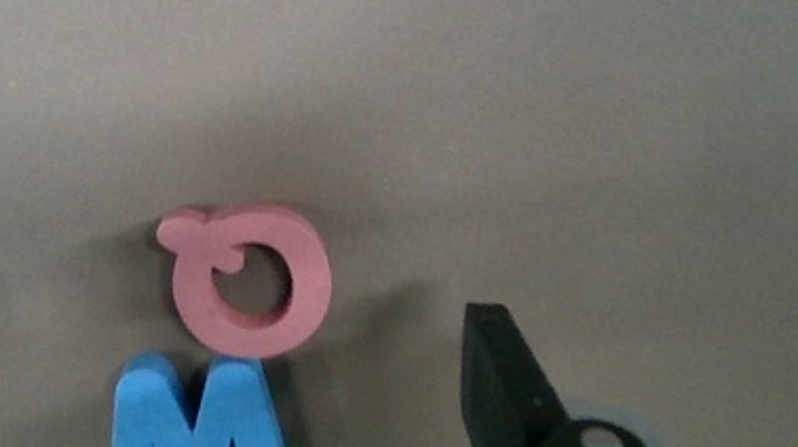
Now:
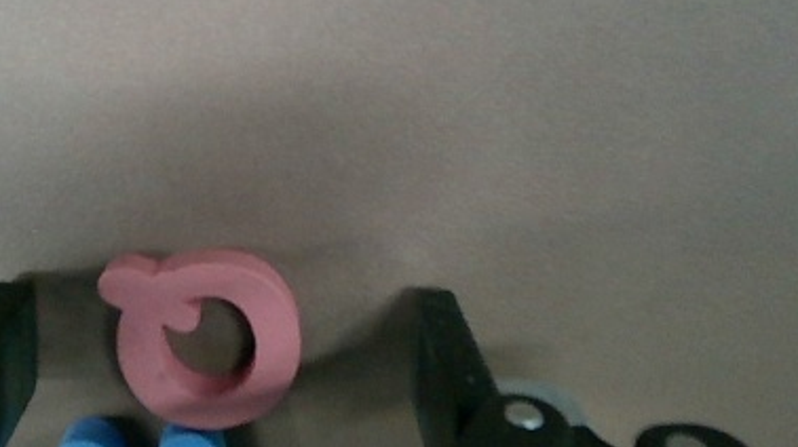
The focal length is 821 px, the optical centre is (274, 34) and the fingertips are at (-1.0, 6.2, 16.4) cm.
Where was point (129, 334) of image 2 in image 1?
[183, 275]
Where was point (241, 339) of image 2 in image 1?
[280, 278]
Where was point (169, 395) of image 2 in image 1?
[217, 328]
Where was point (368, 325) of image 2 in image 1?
[394, 273]
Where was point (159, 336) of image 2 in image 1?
[208, 277]
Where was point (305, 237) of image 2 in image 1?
[335, 193]
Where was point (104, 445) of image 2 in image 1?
[160, 373]
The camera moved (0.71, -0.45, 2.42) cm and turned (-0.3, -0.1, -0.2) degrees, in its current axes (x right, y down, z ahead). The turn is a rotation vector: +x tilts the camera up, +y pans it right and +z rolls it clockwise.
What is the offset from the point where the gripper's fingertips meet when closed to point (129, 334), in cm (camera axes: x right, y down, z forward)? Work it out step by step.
Match in image 1: (183, 275)
Lens distortion: small
Corrected for the turn = (183, 275) rotated by (0.3, 0.1, 0.2) degrees = (184, 270)
Parallax in y = 270 − 334 = -64 px
Pixels from centre = 270 − 34 = 236 px
Depth = (focal length × move down − pixels from centre × move ahead) / parallax = (821 × (-0.45) − 236 × 2.42) / (-64) = (-369.45 − 571.12) / (-64) = -940.57 / (-64) = 14.7 cm
Right of the camera = (x − centre x) × depth / focal length = (129 − 274) × 14.7 / 821 = -2.6 cm
Down from the camera = (y − centre y) × depth / focal length = (334 − 34) × 14.7 / 821 = 5.4 cm
Offset = (right, down, depth) − fingertips = (-2.6, 5.4, 14.7) − (-1.0, 6.2, 16.4) = (-1.6, -0.8, -1.7) cm
Between the fingers? yes
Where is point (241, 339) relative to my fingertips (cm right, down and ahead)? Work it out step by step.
Match in image 1: (280, 278)
Lens distortion: small
Corrected for the turn = (280, 278) rotated by (0.3, 0.1, 0.2) degrees = (281, 273)
Parallax in y = 273 − 339 = -66 px
Pixels from centre = 273 − 34 = 239 px
Depth = (focal length × move down − pixels from centre × move ahead) / parallax = (821 × (-0.45) − 239 × 2.42) / (-66) = (-369.45 − 578.38) / (-66) = -947.83 / (-66) = 14.4 cm
Right of the camera = (x − centre x) × depth / focal length = (241 − 274) × 14.4 / 821 = -0.6 cm
Down from the camera = (y − centre y) × depth / focal length = (339 − 34) × 14.4 / 821 = 5.3 cm
Offset = (right, down, depth) − fingertips = (-0.6, 5.3, 14.4) − (-1.0, 6.2, 16.4) = (0.4, -0.9, -2.0) cm
Between the fingers? maybe
